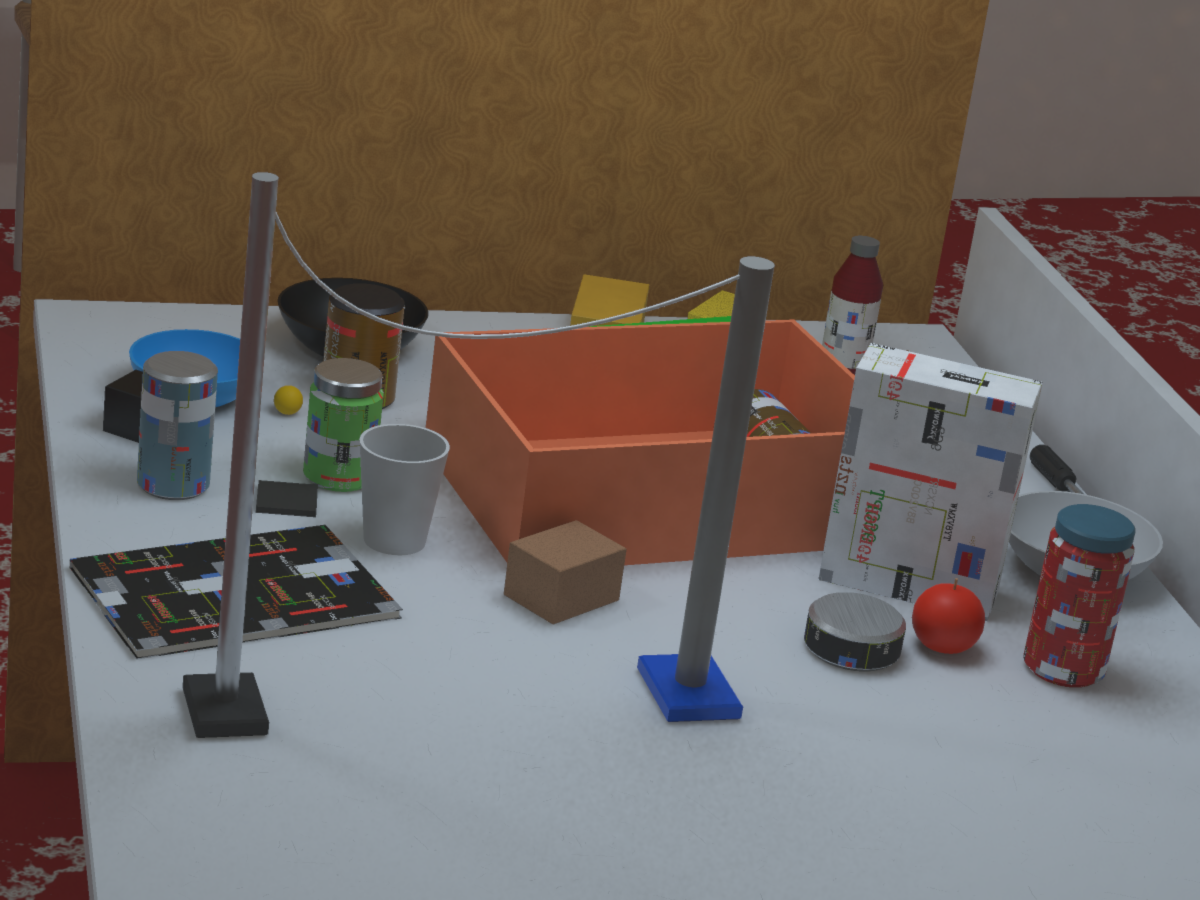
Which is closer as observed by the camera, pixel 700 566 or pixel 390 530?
pixel 700 566

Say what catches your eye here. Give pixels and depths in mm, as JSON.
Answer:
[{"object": "can", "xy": [854, 631], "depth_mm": 2278}]

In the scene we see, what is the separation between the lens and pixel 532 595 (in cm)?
230.5

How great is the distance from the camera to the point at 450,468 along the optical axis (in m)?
2.516

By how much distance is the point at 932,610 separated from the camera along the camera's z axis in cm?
230.9

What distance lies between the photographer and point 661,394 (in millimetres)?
2655

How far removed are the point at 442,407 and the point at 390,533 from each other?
8.03 inches

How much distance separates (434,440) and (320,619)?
0.230 meters

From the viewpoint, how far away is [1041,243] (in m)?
5.210

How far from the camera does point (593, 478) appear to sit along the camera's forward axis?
92.85 inches

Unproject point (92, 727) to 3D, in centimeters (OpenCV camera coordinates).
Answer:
(-39.0, 21.3, 205.6)

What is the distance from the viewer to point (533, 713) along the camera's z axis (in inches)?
84.94

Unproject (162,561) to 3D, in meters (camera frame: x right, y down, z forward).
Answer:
(-0.375, 0.096, 2.292)

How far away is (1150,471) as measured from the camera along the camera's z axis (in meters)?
2.588

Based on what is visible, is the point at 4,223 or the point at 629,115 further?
the point at 4,223

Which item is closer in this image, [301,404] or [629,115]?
[301,404]

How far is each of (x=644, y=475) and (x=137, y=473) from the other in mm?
462

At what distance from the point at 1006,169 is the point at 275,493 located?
3.221 meters
